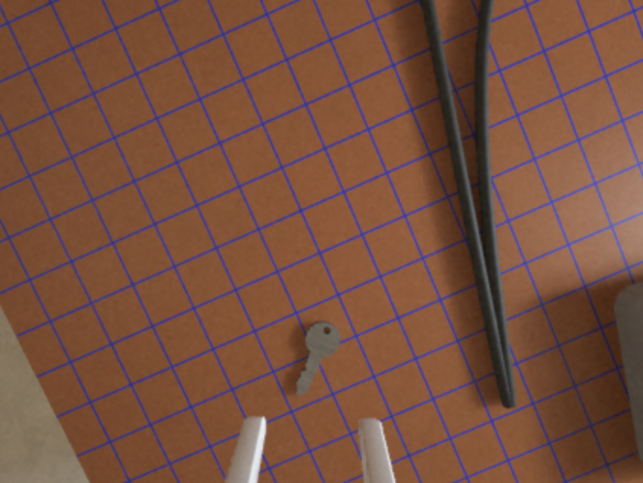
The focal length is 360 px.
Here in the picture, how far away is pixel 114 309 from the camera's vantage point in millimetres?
198

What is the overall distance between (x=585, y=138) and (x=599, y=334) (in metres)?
0.109

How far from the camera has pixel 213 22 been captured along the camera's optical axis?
0.624 ft

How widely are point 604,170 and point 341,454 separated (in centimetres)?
21.4

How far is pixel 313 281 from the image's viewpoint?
20.0 centimetres

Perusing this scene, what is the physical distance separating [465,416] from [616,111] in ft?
0.610

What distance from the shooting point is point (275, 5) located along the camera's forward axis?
19.1 centimetres

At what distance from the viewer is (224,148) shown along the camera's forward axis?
194 millimetres

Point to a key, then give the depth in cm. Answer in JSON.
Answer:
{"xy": [318, 350], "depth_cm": 19.9}

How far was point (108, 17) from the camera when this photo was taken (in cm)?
18.9

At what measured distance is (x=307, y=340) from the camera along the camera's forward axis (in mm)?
198

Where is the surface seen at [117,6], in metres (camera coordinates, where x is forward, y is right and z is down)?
(0.189, -0.108, -0.123)

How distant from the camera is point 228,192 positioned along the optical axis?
0.642 feet

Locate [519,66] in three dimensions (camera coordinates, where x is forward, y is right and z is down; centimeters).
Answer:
(19.5, 10.5, -9.3)
